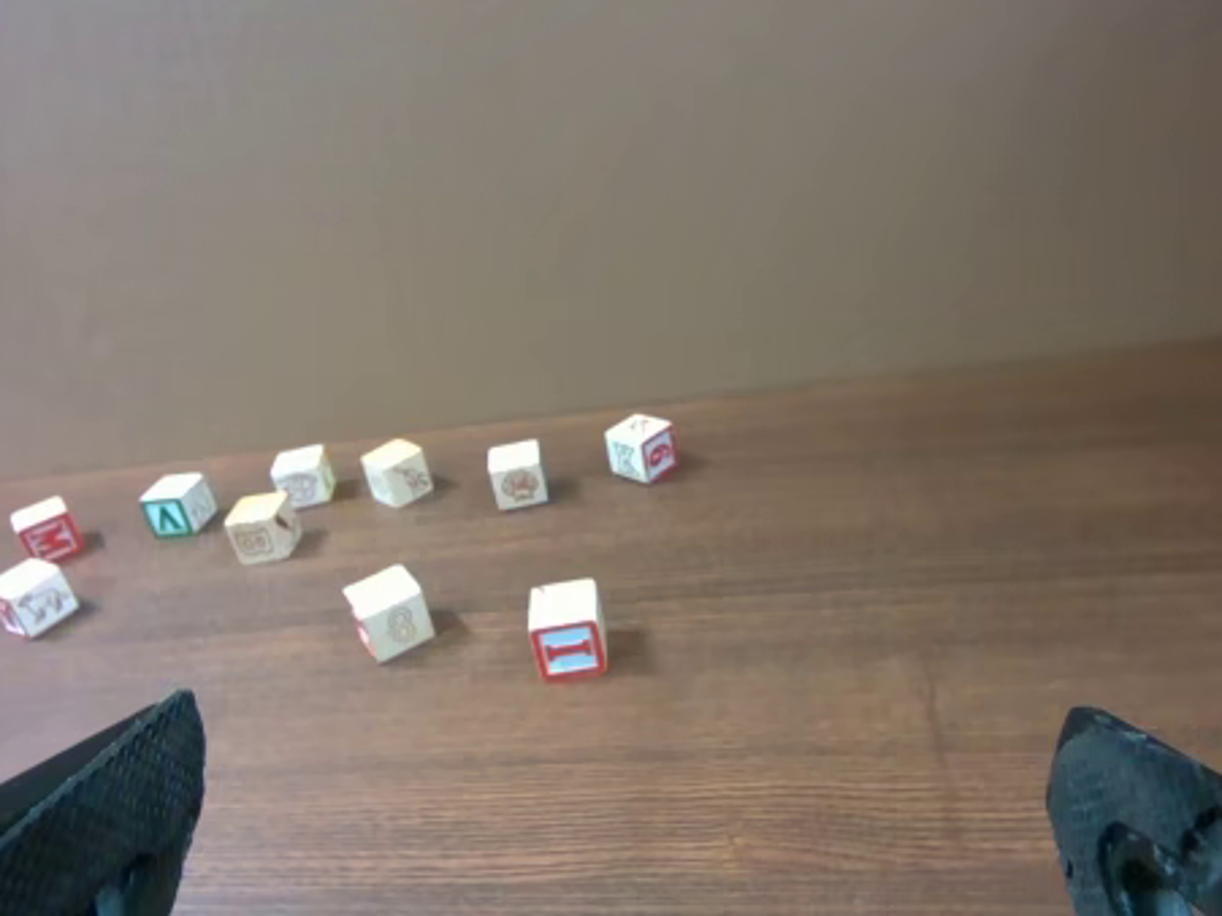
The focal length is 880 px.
(1) If the picture were mirrored horizontally, on which side of the red-edged cube @ <44, 524> would the red-marked cube @ <567, 627> show up, left or right?
Solution: Left
(2) Making a collage where they overlap and the real depth order is kept, which of the red-edged cube @ <44, 524> or the red-marked cube @ <567, 627> goes in front?
Solution: The red-marked cube
(3) Asked to hand over the left-hand one of the two as seen in the picture, which would you give, the red-edged cube @ <44, 524> or the red-marked cube @ <567, 627>?
Solution: The red-edged cube
(4) Adding atmospheric haze in post, where far objects fade toward gray, which of the red-edged cube @ <44, 524> or the red-marked cube @ <567, 627> would fade more toward gray?
Solution: The red-edged cube
